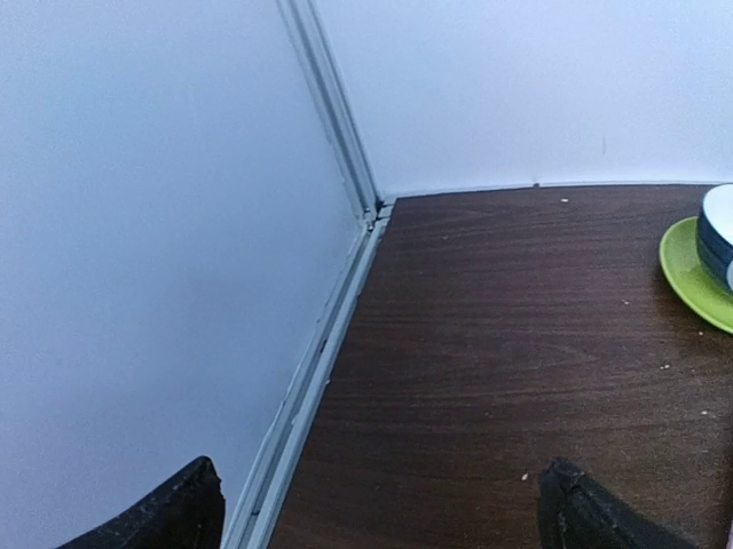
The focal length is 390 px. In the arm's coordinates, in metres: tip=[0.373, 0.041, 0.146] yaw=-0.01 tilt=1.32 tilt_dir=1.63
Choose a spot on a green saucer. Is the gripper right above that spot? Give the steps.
Green saucer: pixel (703, 296)
Spot straight below the gripper: below the image
Offset right in the image ~ 0.231 m
Offset up in the image ~ 0.134 m
Image right, in the arm's axes = (cos(yaw), sin(yaw)) = (cos(-0.01), sin(-0.01)) = (1.000, -0.010)
Image up, in the arm's axes = (-sin(yaw), cos(yaw)) = (0.010, 1.000)
Move = offset right * image right + offset up * image up = 0.231 * (1.000, -0.010) + 0.134 * (0.010, 1.000) = (0.232, 0.132) m
Goal = tip + move = (0.373, 0.041) + (0.232, 0.132) = (0.605, 0.173) m
Length of the move = sqrt(0.232**2 + 0.132**2) = 0.267 m
Lined up (within 0.02 m)? 0.267 >= 0.02, so no
